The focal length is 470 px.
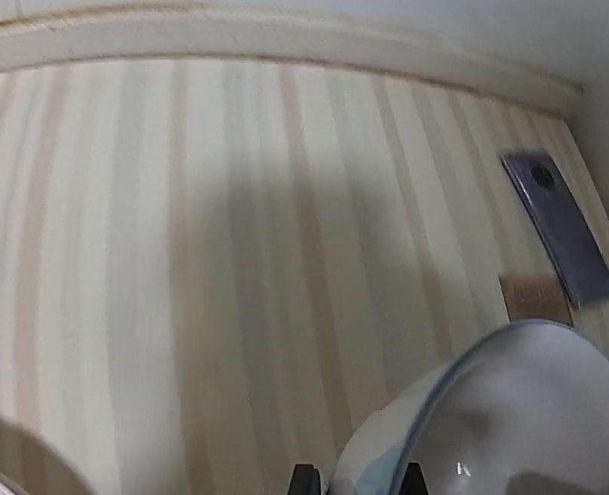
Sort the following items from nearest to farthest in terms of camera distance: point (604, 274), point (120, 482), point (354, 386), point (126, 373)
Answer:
point (120, 482) < point (126, 373) < point (354, 386) < point (604, 274)

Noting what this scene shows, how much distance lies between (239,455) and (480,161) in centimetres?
31.6

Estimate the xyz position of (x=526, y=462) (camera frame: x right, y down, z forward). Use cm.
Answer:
(8.0, 7.4, 13.9)

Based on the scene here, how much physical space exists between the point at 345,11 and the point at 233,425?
0.326 meters

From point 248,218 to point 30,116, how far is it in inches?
7.42

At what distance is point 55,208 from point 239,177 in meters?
0.124

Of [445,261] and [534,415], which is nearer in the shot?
[534,415]

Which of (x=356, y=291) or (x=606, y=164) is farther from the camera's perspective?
(x=606, y=164)

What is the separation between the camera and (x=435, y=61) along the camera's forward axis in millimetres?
404

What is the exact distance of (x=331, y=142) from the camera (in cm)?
35.0

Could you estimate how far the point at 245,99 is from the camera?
34.8cm

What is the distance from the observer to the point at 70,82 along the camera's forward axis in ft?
1.039

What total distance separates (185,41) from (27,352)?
25.6 cm

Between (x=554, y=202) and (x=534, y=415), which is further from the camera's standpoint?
(x=554, y=202)

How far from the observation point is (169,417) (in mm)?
233

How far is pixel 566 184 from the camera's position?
0.413 meters

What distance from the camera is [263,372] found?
0.259 m

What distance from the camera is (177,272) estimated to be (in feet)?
0.895

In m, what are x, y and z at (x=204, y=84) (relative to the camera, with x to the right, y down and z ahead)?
(-0.078, -0.130, 0.345)

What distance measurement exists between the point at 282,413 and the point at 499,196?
26.4cm

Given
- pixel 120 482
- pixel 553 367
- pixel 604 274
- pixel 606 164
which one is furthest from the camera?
pixel 606 164

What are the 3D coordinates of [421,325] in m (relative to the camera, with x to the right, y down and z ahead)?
(0.078, 0.051, 0.301)

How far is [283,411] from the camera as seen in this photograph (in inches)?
9.89
